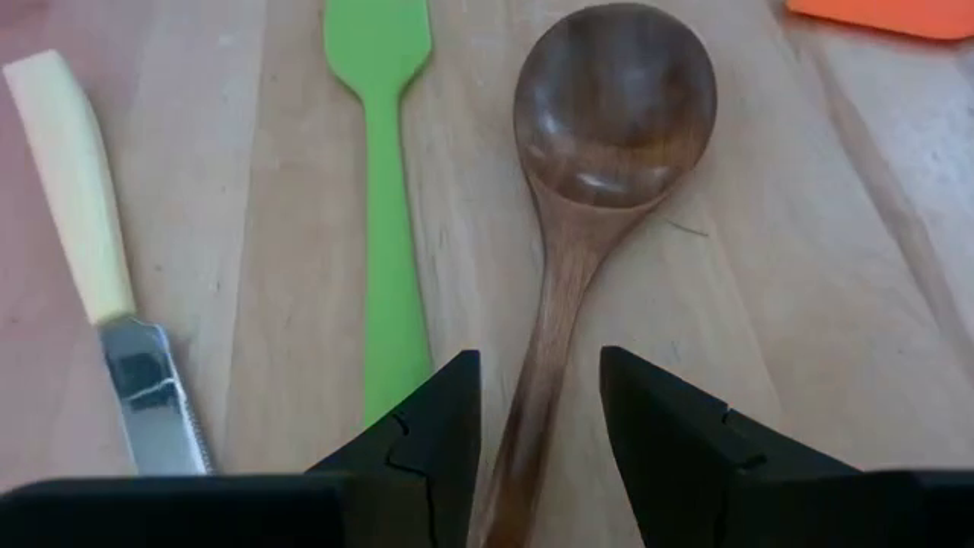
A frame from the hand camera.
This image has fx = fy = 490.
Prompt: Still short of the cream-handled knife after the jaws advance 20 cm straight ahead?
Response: no

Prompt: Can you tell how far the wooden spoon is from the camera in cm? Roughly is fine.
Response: approx. 14 cm

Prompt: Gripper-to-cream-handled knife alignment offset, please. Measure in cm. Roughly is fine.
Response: left by 15 cm, up by 5 cm

